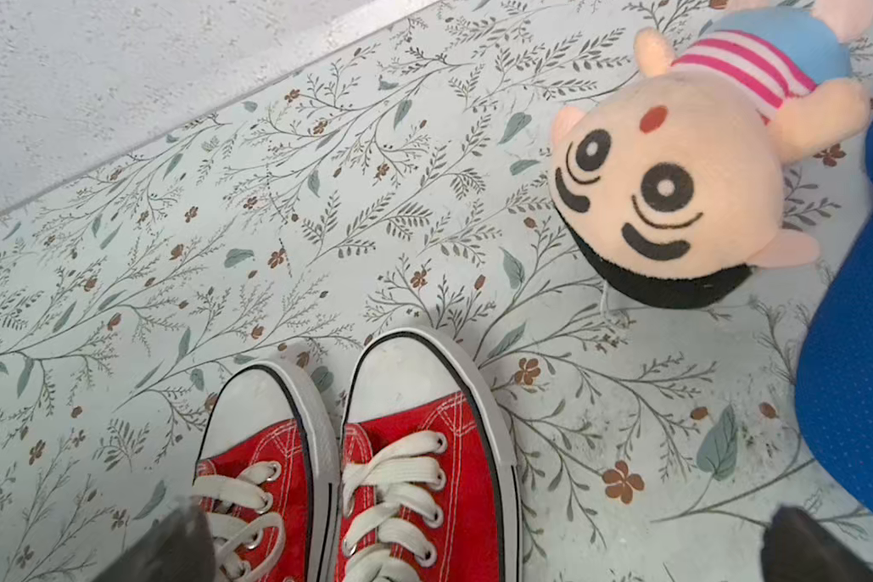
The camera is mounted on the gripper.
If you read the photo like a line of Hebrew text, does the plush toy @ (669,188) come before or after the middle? Before.
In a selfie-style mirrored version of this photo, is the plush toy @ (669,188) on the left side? Yes.
